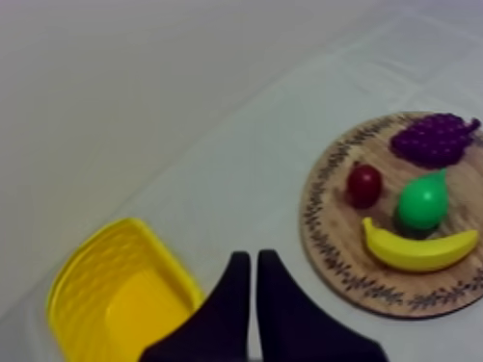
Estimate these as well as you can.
(1) Does the width of the small red fruit exceed 0.1 meters? Answer yes or no.
Solution: no
(2) Between the wooden board seen at <395, 293> and the small red fruit seen at <364, 182>, what's the distance in metres? A rough figure will do.
Solution: 0.15
(3) Tell me the distance from the viewpoint to the small red fruit. [metres] A rough figure will do.
Solution: 0.48
